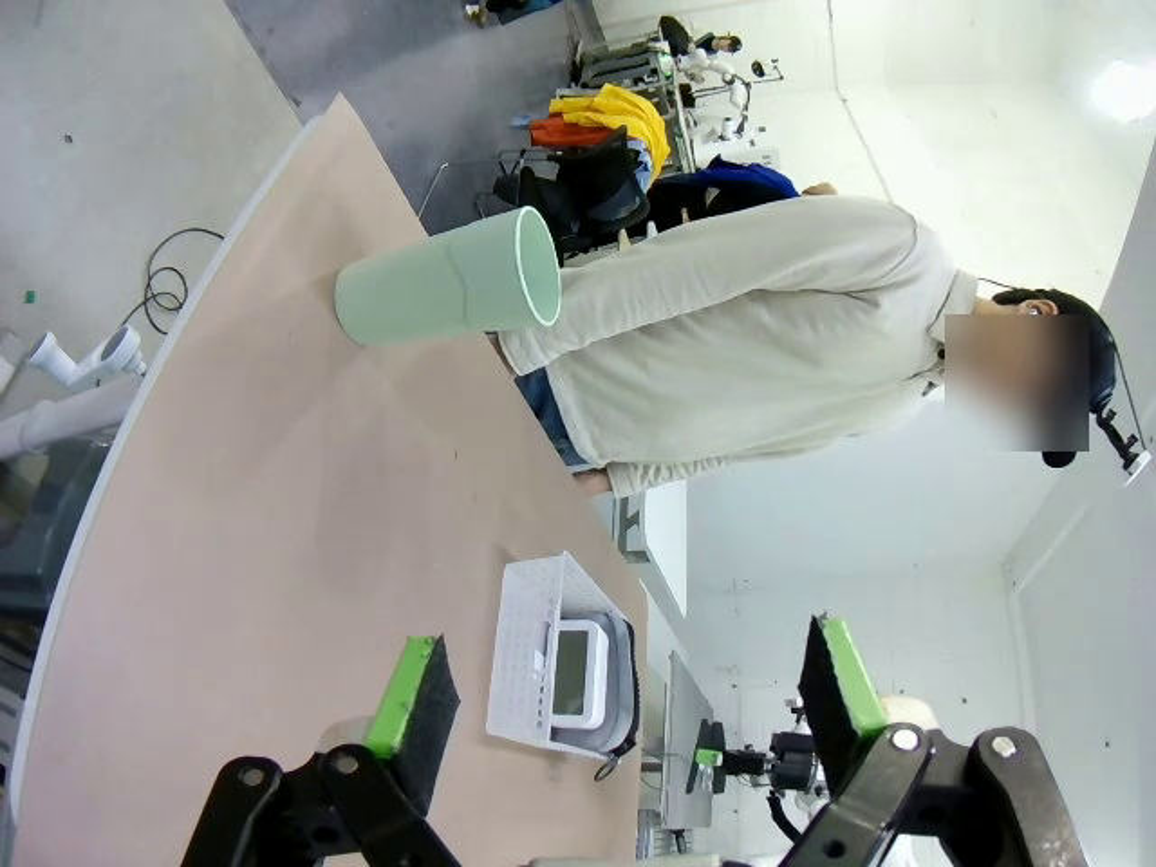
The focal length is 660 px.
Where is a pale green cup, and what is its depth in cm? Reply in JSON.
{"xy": [483, 275], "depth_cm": 42.5}
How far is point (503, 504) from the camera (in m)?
0.737
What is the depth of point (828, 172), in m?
4.077
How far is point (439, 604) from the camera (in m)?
0.585
